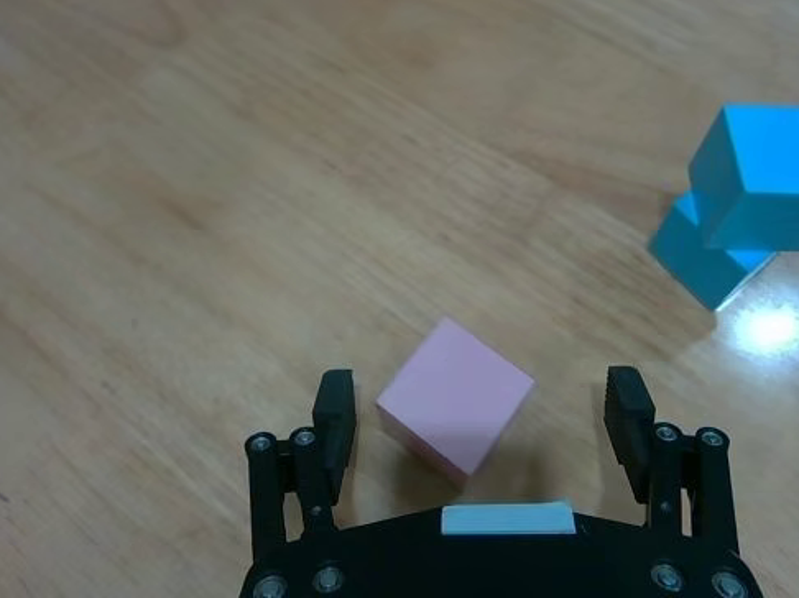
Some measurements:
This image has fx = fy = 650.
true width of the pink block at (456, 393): 3.0 centimeters.
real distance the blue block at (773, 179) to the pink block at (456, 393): 9.9 centimeters.
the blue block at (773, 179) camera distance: 16.7 centimeters.
